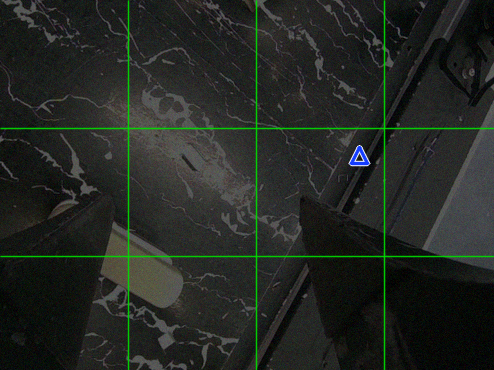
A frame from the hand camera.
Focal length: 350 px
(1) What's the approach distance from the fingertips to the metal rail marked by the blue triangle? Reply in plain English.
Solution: The fingertips would draw even with the metal rail marked by the blue triangle after a forward move of 16.8 cm.
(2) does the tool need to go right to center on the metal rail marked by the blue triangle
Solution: yes
